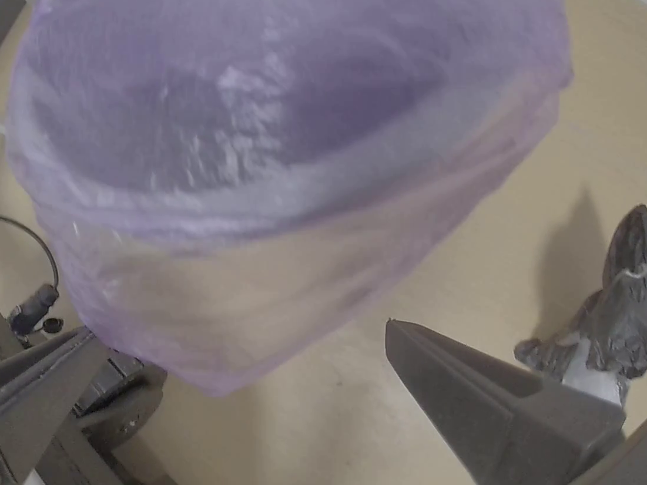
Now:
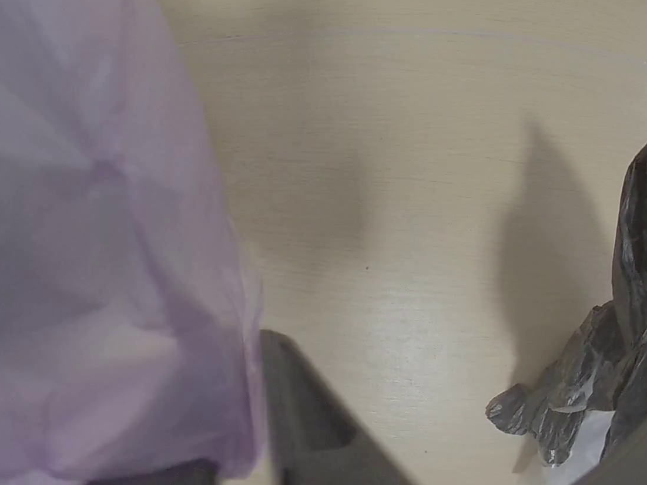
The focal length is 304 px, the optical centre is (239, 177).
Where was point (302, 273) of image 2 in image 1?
[439, 221]
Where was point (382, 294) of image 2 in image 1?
[478, 247]
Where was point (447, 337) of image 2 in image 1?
[505, 287]
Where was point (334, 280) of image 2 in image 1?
[455, 231]
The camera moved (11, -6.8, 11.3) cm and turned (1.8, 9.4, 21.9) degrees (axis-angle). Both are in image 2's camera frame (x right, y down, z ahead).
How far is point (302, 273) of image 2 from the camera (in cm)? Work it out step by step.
Same point in image 1: (439, 221)
Lens distortion: too large to triangulate
Depth by eye ≈ 16.2 cm
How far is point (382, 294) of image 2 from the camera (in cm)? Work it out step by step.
Same point in image 1: (478, 247)
Lens distortion: too large to triangulate
Depth by eye ≈ 14.6 cm
